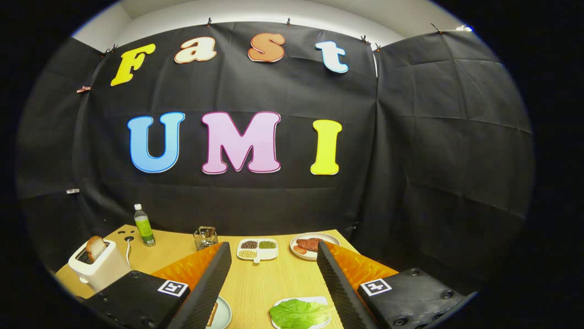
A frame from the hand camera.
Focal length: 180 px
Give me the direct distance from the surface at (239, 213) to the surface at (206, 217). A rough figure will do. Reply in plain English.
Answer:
~168 mm
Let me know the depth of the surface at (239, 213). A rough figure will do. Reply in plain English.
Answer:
The camera is 794 mm from the surface at (239, 213).
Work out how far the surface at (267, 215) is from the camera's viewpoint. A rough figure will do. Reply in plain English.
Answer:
Approximately 826 mm.
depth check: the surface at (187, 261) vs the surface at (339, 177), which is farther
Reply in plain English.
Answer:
Farther: the surface at (339, 177)
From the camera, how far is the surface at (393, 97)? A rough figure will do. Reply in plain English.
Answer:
I'd say 855 mm.
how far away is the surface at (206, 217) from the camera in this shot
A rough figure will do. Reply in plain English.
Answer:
The camera is 755 mm from the surface at (206, 217).
